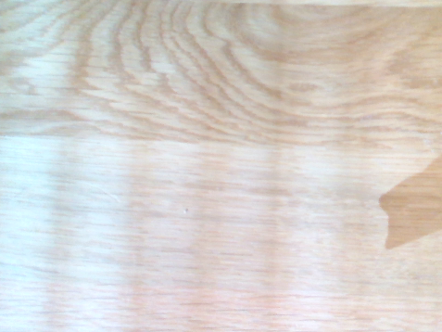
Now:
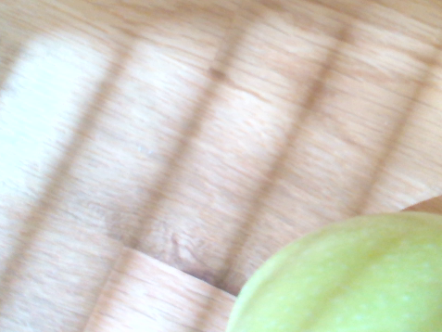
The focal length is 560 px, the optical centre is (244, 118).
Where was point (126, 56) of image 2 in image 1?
out of view
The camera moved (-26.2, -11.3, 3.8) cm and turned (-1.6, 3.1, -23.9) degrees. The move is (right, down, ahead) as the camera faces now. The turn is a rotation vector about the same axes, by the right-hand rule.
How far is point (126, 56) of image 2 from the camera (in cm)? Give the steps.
In image 1: out of view, so can't triangulate
Depth by eye ≈ 16.3 cm
